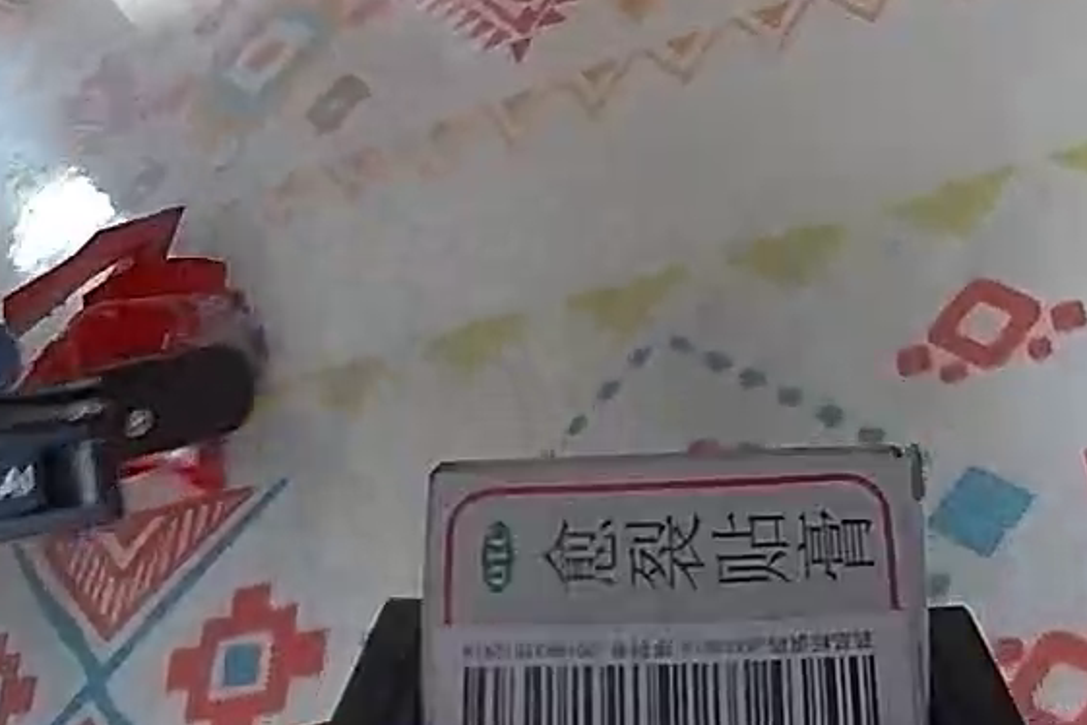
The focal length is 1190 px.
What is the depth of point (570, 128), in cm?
26.5
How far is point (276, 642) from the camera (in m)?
0.204
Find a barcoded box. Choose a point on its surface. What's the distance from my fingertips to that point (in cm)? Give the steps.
Where the fingertips would meet: pixel (677, 650), depth: about 12.9 cm
Barcoded box: pixel (677, 630), depth: about 10.4 cm
Ahead = object depth - fingertip depth = 10.4 - 12.9 = -2.5 cm
Right of the fingertips: about 0.0 cm
Down from the fingertips: about -0.9 cm
Total distance = sqrt(ahead^2 + right^2 + down^2) = sqrt((-2.5)^2 + 0.0^2 + (-0.9)^2) = 2.7 cm
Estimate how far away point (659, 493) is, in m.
0.111
